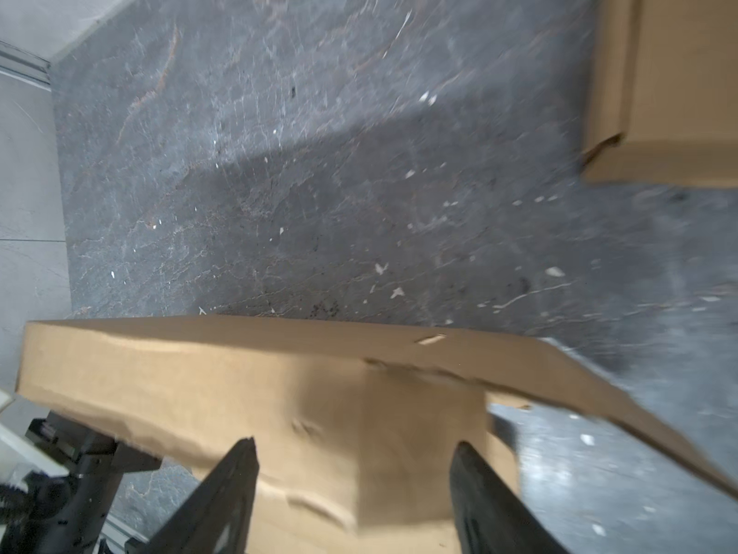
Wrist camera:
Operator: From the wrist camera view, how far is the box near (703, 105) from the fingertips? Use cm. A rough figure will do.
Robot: 20 centimetres
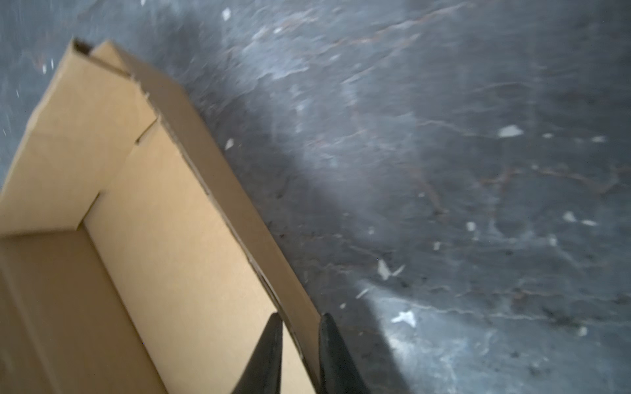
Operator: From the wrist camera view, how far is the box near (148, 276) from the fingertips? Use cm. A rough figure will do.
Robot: 14 centimetres
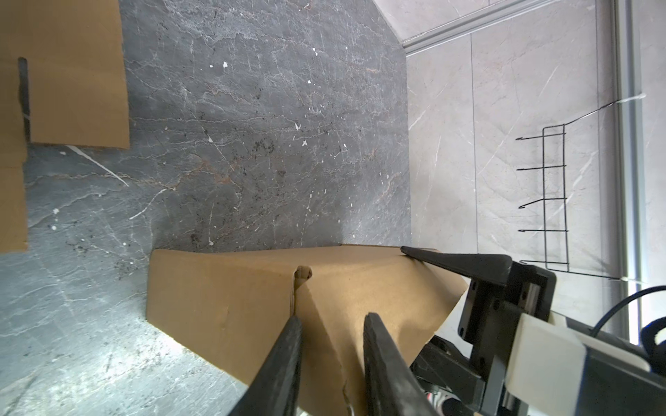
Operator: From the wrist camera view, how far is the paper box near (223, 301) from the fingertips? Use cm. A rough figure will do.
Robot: 7 centimetres
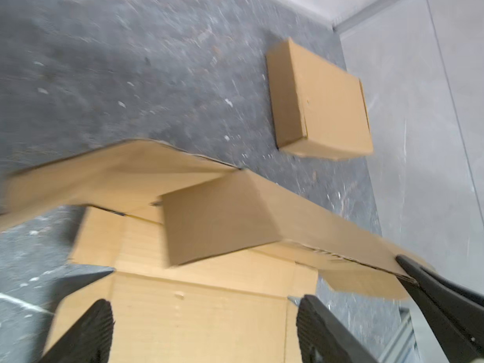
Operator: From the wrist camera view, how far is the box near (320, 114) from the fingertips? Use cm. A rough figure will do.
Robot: 42 centimetres
